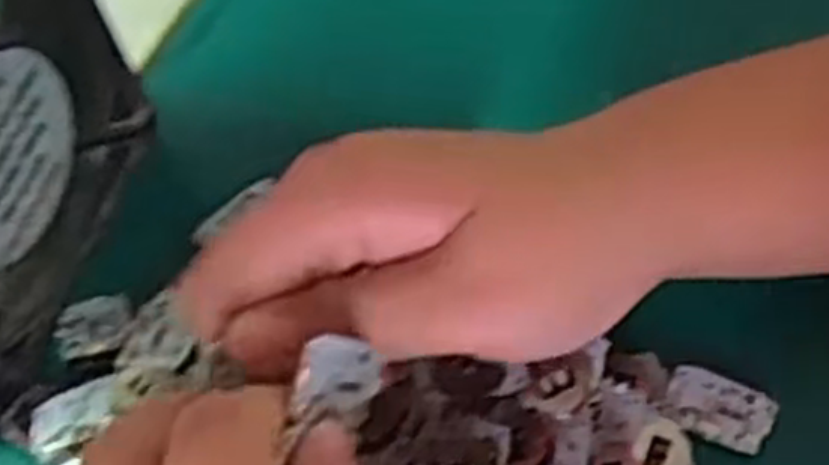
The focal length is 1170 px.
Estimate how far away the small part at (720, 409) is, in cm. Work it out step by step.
Edges: (664, 389), (772, 432)
Real size ≈ 3.3 cm
Size in pixels = sqrt((772 - 664)^2 + (432 - 389)^2) = 116 px
Depth = focal length * real size / size in pixels = 1170 * 3.3 / 116 = 33.3 cm
